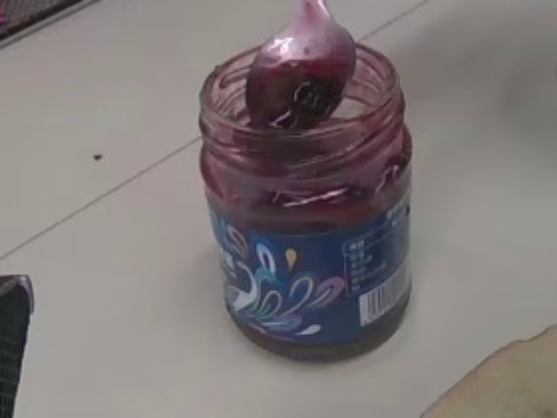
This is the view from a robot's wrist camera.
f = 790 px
Question: How far would I have to move to get from the silver spoon at (307, 28) to the surface at (128, 14) in a straight line? In mm, please. Number only.
Answer: 274

Question: What's the z-distance of the surface at (82, 237) from the camera? In mm, please. Number only.
Answer: 302

Question: Of the surface at (88, 58) and the surface at (245, 365), which sits deeper in the scene?
Answer: surface at (88, 58)

Question: Can you tell if the silver spoon at (307, 28) is more than 100 millimetres away from the camera? Yes or no?
Answer: Yes

